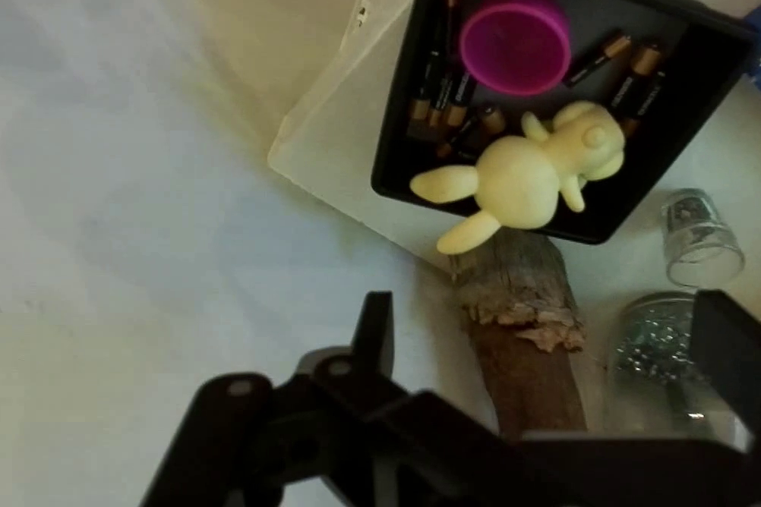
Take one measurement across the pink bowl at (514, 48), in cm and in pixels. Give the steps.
True span ≈ 5.6 cm
Edges: (458, 39), (569, 39)
Span in pixels = 569 - 458 = 111 px
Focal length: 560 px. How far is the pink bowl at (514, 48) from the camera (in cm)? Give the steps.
Distance from the camera = focal length · true span / span in pixels = 560 · 5.6 / 111 = 28.3 cm
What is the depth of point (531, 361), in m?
0.427
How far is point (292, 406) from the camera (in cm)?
11.1
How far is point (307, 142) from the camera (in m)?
0.393
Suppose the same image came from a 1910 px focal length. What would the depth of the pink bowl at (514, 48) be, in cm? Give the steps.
Distance from the camera = focal length · true span / span in pixels = 1910 · 5.6 / 111 = 96.4 cm
